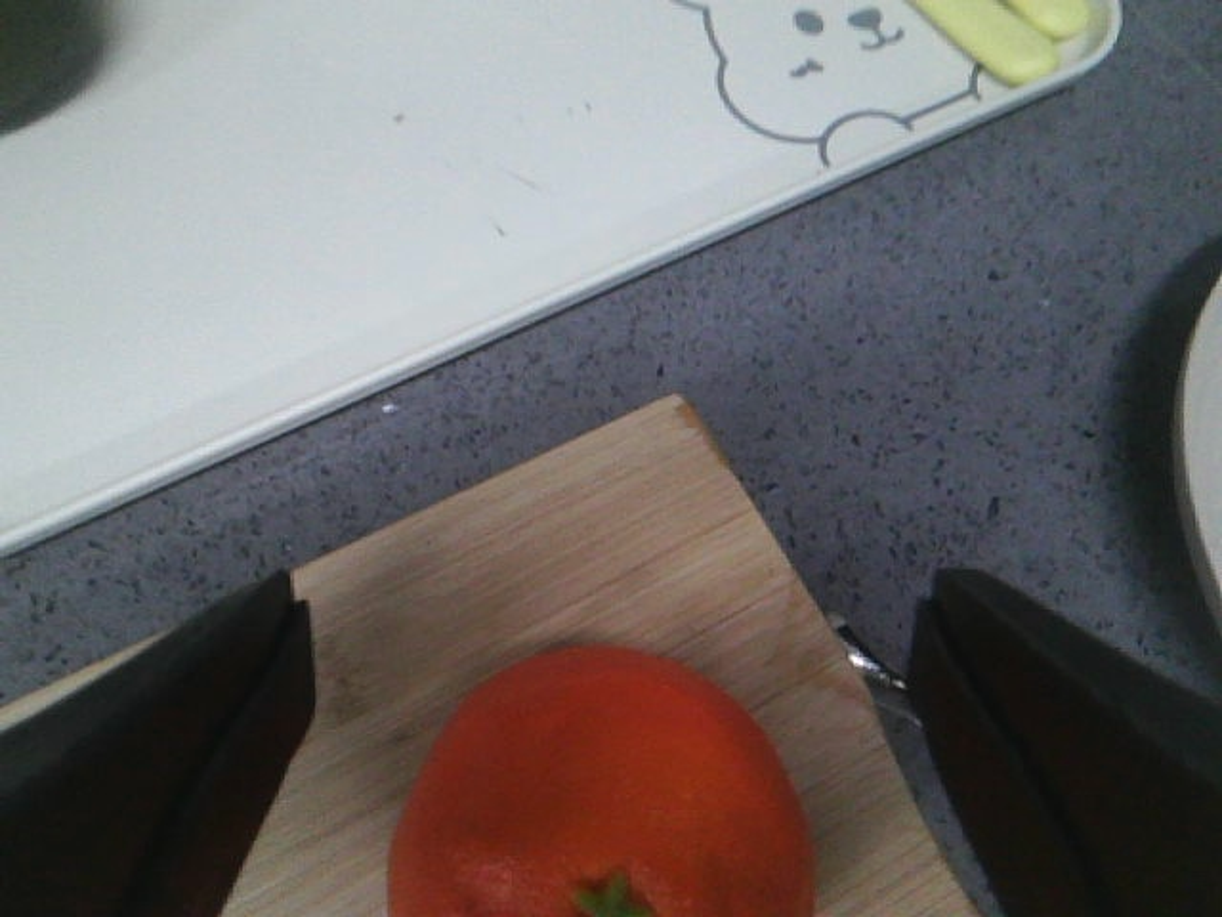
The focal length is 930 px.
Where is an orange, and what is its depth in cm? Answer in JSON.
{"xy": [602, 782], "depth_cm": 14.3}
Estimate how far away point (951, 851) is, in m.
0.200
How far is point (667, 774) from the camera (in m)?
0.145
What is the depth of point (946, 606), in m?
0.099
